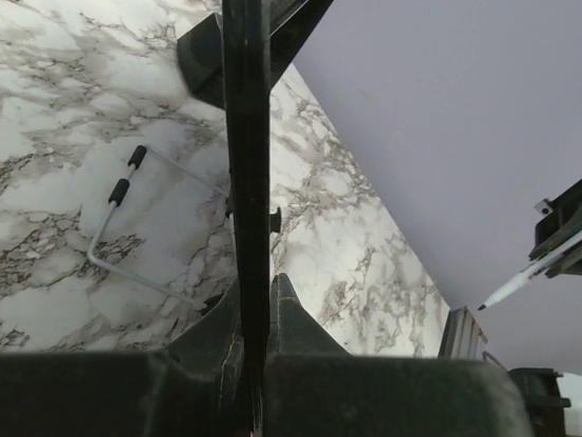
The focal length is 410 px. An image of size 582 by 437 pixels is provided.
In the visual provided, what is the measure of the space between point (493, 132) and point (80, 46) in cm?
66.7

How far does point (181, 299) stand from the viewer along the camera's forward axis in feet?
1.150

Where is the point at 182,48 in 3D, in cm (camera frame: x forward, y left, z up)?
(53.1, 14.0, 21.8)

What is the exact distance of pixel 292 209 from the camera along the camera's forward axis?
55.8 centimetres

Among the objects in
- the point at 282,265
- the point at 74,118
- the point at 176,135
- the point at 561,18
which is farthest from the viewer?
the point at 561,18

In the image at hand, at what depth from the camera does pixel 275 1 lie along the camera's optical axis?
0.473 metres

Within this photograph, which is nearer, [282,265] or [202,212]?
[202,212]

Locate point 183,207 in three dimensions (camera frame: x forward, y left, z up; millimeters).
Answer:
(407, 107, 10)

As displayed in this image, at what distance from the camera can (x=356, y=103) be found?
2.758 ft

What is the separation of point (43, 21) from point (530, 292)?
883mm

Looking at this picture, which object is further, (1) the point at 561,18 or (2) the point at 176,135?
(1) the point at 561,18

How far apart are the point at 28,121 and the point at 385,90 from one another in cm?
64.8

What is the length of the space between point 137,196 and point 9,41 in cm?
16.7

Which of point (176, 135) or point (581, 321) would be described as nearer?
point (176, 135)

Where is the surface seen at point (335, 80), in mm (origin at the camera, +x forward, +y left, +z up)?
(846, -89, 280)

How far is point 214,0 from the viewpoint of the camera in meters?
0.692

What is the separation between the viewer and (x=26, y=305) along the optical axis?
0.257 meters

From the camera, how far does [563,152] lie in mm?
710

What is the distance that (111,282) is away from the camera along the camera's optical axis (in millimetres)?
309

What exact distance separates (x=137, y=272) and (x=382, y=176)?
2.051ft

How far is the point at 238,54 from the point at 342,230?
590 millimetres

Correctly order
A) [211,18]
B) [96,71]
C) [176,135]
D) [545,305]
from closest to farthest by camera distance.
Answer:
[96,71] → [176,135] → [211,18] → [545,305]

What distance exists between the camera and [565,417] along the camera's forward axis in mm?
508
